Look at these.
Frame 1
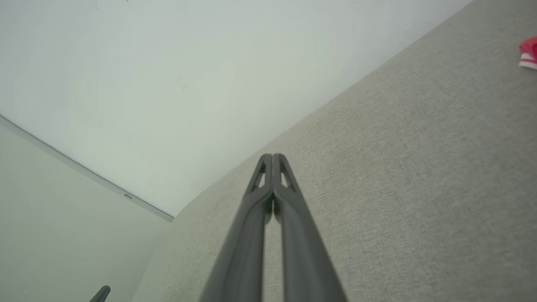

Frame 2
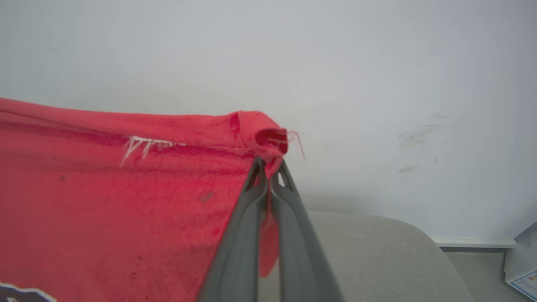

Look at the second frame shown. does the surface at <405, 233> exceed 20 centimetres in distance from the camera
yes
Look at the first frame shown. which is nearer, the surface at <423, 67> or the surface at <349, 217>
the surface at <349, 217>
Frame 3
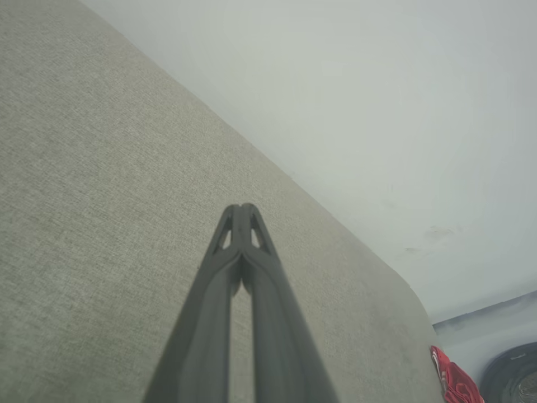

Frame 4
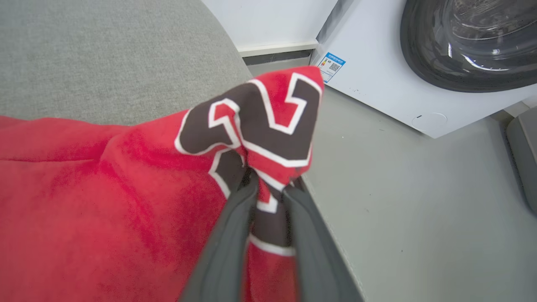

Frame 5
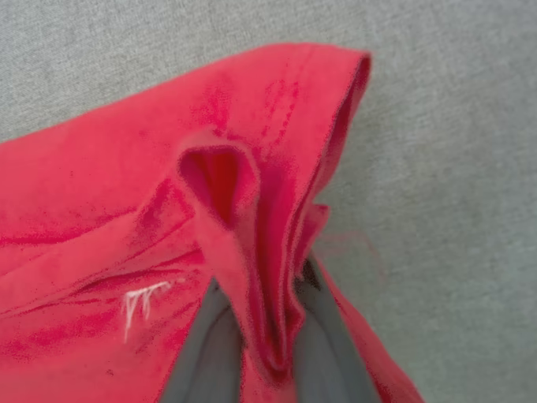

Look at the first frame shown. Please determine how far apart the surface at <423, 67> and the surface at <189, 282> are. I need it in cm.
roughly 50.3 centimetres
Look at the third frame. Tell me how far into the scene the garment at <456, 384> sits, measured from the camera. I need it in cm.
roughly 48.3 centimetres
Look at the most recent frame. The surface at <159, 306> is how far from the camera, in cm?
roughly 14.3 centimetres
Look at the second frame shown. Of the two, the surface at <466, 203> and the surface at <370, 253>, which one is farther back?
the surface at <466, 203>
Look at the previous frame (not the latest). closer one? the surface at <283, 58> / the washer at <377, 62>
the washer at <377, 62>
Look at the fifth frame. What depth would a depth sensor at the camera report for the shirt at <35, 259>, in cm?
roughly 15.2 centimetres
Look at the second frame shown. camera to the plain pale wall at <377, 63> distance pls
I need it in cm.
roughly 36.2 centimetres
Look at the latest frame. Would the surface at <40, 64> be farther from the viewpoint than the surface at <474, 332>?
yes
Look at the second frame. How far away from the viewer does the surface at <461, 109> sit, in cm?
roughly 39.9 centimetres
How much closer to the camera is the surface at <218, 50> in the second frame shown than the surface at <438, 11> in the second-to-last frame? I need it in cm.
5.6 centimetres
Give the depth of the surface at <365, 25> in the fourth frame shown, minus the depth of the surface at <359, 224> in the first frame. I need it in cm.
32.4 centimetres
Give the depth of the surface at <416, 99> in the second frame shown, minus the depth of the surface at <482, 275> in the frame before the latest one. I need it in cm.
-15.1 centimetres
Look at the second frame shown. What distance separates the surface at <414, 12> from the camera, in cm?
roughly 31.7 centimetres
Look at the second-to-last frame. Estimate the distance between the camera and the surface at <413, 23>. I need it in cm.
roughly 45.7 centimetres
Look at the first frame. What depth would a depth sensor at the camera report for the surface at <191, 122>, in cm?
roughly 73.5 centimetres
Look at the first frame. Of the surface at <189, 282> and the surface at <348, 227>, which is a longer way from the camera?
the surface at <189, 282>
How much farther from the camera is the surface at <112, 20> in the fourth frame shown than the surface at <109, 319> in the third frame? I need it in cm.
3.1 centimetres
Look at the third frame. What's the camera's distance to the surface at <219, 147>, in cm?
roughly 36.2 centimetres
